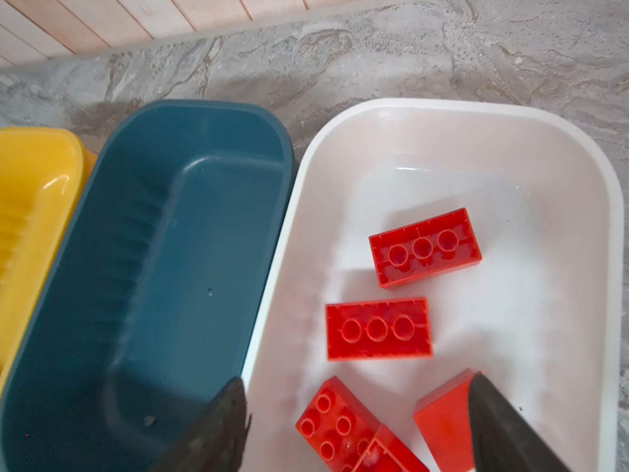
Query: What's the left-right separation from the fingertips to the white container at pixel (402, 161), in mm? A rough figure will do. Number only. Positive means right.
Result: +36
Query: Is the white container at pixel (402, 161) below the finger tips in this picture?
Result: no
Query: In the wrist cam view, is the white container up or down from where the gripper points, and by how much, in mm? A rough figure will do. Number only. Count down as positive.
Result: -13
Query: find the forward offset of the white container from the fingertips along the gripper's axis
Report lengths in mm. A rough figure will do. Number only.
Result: 160
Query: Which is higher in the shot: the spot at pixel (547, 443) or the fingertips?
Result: the fingertips
